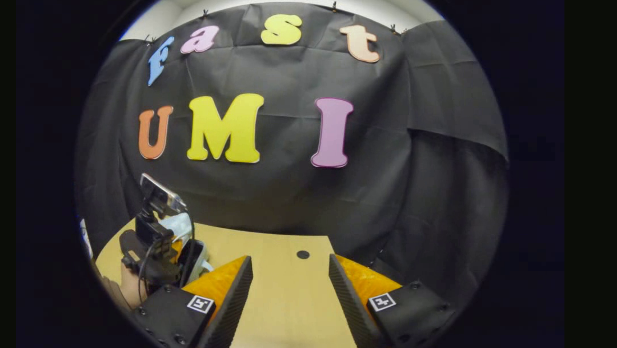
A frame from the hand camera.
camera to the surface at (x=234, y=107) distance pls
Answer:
705 mm
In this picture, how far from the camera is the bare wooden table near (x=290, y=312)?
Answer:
410 mm
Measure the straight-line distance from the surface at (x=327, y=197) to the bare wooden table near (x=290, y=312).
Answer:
553 mm
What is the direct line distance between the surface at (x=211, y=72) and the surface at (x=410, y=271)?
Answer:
1518 mm
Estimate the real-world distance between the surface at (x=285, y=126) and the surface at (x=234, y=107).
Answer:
238 mm
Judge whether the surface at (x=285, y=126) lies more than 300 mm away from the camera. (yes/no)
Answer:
yes
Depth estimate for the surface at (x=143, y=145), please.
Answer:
698 mm
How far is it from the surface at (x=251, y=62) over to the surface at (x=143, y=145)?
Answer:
732 mm
